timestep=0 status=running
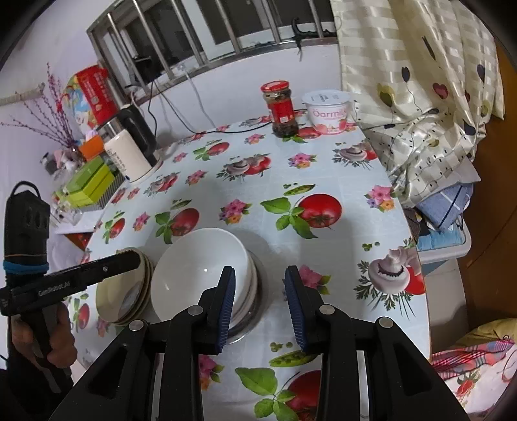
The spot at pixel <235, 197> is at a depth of 36.3 cm.
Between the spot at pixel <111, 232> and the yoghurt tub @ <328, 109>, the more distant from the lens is the spot at pixel <111, 232>.
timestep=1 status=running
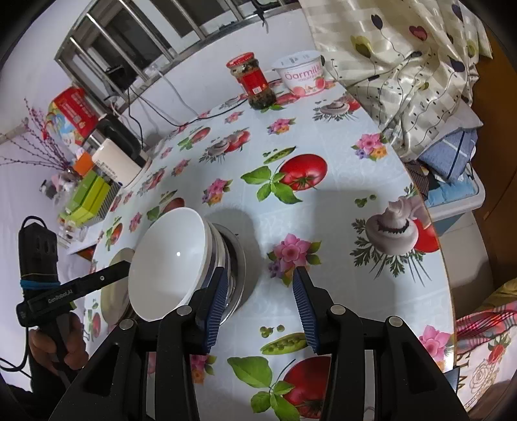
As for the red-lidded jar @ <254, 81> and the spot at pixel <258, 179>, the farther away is the red-lidded jar @ <254, 81>.
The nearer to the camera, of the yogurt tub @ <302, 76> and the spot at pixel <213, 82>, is the yogurt tub @ <302, 76>.
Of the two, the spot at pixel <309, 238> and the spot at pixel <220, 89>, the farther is the spot at pixel <220, 89>.
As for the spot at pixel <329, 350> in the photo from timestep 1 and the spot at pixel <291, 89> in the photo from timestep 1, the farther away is the spot at pixel <291, 89> in the photo from timestep 1.
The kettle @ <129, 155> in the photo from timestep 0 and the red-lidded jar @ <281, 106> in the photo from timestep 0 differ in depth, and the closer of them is the red-lidded jar.
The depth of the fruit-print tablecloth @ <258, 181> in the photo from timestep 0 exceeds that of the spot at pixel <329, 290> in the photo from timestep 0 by 15.9 cm.
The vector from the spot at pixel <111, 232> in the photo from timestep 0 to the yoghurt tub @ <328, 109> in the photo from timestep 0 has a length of 61.4 cm.
